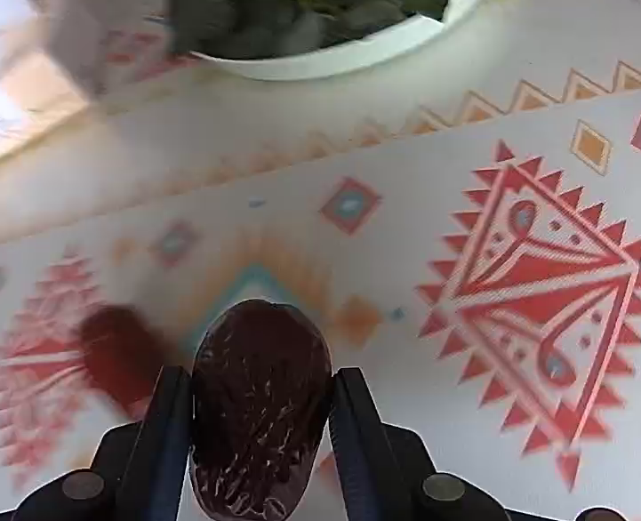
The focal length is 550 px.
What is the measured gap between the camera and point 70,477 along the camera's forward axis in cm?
7.5

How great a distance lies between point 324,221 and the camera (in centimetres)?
19.0

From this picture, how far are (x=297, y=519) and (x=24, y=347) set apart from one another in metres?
0.14

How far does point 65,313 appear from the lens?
21.0cm

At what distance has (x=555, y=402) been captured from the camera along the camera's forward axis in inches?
5.22

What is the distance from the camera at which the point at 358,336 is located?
6.40 inches

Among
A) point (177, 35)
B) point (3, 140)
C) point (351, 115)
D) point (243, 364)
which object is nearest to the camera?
point (243, 364)

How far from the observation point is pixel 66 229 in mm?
238

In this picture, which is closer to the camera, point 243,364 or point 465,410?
point 243,364

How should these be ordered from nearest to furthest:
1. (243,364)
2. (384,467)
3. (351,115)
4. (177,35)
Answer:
(384,467)
(243,364)
(351,115)
(177,35)

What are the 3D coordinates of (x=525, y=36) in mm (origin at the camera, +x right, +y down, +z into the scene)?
(88, -92, 203)

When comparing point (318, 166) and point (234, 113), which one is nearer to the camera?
point (318, 166)

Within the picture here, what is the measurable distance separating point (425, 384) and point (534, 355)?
0.104 feet

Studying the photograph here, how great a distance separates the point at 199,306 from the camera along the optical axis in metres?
0.19

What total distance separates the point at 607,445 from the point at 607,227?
0.07 m

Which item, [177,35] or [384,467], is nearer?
[384,467]

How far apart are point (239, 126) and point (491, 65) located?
0.11 metres

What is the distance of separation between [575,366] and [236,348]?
0.09 meters

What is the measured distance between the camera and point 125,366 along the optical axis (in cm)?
15.3

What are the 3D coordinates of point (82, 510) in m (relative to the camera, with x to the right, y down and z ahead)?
(-0.034, 0.037, 0.068)

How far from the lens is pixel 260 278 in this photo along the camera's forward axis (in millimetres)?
186

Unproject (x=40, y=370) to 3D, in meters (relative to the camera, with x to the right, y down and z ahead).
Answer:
(-0.112, 0.046, 0.198)

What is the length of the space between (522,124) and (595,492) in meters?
0.12
